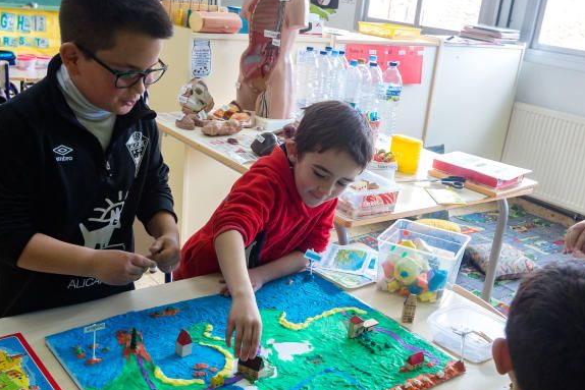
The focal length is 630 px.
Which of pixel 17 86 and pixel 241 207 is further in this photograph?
pixel 17 86

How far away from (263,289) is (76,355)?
17.7 inches

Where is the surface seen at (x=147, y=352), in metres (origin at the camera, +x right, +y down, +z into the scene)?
(-0.26, 0.28, 1.09)

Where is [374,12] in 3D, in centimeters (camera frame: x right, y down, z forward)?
(70, -154, 545)

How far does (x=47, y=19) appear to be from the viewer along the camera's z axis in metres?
7.09

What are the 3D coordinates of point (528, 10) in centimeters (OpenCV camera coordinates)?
(164, -127, 445)

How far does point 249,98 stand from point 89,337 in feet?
5.81

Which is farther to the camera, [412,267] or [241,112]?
[241,112]

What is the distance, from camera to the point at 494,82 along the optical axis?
170 inches

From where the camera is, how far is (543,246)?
153 inches

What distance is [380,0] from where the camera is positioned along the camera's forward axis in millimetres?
5398

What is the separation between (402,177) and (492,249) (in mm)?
472

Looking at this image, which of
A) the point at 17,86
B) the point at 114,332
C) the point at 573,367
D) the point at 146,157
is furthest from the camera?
the point at 17,86

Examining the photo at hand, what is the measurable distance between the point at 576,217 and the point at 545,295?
402 centimetres

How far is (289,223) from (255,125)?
4.16 ft

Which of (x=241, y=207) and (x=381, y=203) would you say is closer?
(x=241, y=207)

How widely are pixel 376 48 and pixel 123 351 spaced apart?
2.48 meters

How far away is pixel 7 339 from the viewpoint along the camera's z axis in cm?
109

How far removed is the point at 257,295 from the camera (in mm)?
1351

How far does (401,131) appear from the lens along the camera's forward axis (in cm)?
376

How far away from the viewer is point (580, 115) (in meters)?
4.23

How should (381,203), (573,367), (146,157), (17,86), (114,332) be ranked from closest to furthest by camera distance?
(573,367), (114,332), (146,157), (381,203), (17,86)

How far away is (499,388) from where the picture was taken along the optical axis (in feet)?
3.72
